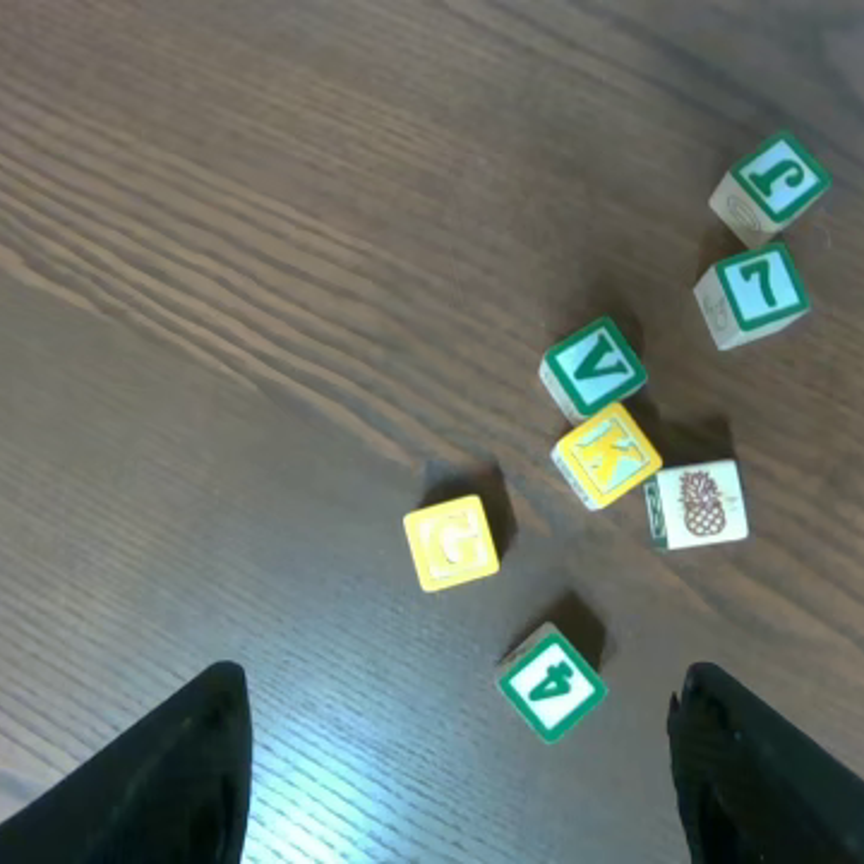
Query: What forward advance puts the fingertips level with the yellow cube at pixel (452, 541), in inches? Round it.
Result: around 7 inches
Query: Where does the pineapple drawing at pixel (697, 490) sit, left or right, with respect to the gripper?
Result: right
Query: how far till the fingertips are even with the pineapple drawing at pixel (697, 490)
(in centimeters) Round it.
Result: around 18 centimeters
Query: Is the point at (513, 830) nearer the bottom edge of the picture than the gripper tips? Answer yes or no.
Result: yes
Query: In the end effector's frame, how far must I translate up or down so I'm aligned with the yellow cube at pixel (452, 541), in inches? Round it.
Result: down by 4 inches
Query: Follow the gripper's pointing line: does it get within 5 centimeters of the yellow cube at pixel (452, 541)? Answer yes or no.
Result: no
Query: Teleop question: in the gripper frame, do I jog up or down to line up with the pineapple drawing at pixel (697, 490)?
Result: down
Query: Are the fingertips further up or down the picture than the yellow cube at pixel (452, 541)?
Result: down
